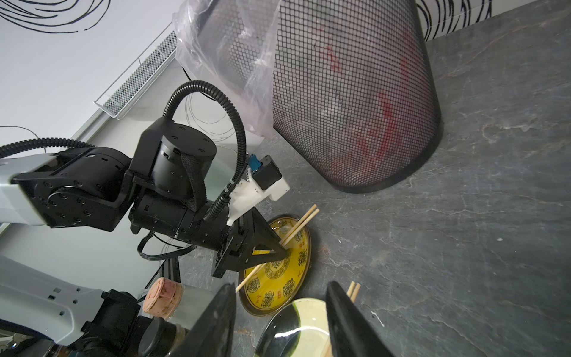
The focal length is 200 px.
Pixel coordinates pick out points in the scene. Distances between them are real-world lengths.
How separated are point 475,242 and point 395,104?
13.8 centimetres

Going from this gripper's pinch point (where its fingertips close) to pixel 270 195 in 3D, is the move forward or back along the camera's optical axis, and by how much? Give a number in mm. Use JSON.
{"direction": "forward", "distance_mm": 154}

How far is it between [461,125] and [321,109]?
0.615ft

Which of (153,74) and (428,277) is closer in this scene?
(428,277)

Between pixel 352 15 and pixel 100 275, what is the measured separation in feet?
2.800

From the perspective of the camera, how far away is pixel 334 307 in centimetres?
8.0

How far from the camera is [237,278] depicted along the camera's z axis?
0.373 meters

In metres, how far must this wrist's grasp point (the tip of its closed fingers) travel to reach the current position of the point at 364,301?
0.161

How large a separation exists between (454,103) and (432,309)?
0.249 metres

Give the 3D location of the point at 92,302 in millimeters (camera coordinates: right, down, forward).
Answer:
(-320, 199, 341)

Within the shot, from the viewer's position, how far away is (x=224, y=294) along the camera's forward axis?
8.2cm

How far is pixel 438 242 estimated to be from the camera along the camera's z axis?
196mm

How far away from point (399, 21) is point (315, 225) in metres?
0.248

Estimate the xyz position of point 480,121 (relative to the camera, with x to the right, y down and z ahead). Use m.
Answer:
(0.235, -0.061, 0.234)

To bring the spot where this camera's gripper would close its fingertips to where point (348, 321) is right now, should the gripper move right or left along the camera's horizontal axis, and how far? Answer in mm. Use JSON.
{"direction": "right", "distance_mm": 23}

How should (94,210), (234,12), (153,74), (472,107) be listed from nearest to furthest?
1. (234,12)
2. (94,210)
3. (472,107)
4. (153,74)

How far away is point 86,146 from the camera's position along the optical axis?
0.234 m

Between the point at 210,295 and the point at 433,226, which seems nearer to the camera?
the point at 433,226

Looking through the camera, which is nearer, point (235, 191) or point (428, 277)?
point (428, 277)

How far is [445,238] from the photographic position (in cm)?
19.3

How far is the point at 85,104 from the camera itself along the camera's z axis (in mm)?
529

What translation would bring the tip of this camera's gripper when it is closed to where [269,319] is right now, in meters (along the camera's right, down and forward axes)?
(-0.015, 0.130, 0.177)

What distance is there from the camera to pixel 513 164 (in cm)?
19.1

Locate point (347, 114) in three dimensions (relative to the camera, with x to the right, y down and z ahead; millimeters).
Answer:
(69, -60, 202)

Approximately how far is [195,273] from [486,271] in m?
0.521

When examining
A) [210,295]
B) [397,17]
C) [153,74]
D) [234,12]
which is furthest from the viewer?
[153,74]

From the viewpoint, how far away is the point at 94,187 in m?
0.191
